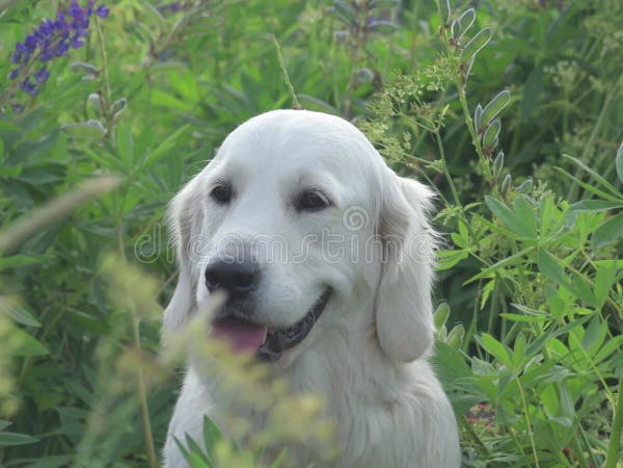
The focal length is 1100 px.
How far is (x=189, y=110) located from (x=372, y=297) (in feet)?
7.57

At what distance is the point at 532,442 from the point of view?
3.08 meters

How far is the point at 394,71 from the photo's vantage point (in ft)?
11.2

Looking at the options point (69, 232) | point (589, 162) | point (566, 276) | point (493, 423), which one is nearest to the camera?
point (566, 276)

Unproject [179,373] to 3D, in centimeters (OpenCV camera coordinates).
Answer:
(-48, 51, 402)

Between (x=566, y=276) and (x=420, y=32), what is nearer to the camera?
(x=566, y=276)

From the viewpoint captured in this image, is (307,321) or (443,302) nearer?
(307,321)

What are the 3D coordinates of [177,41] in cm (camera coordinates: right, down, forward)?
(-57, -82, 468)

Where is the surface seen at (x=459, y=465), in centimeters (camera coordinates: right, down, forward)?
(44, 68, 327)

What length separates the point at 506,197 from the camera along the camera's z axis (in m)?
3.33

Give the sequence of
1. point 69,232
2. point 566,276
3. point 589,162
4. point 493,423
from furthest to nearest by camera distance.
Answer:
point 589,162 → point 69,232 → point 493,423 → point 566,276

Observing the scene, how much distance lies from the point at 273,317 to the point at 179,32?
80.7 inches

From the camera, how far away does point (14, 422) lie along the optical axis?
12.8 ft

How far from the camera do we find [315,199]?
10.1 ft

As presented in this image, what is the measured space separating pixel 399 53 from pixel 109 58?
1406 mm

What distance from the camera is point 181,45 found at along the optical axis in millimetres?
4783

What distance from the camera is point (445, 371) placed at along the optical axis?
3334mm

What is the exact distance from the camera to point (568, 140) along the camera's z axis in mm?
4815

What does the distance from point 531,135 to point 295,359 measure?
103 inches

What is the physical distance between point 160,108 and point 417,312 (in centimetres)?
288

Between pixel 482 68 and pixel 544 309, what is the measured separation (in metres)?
2.11

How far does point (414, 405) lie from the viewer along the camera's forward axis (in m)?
3.18

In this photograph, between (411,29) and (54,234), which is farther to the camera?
(411,29)
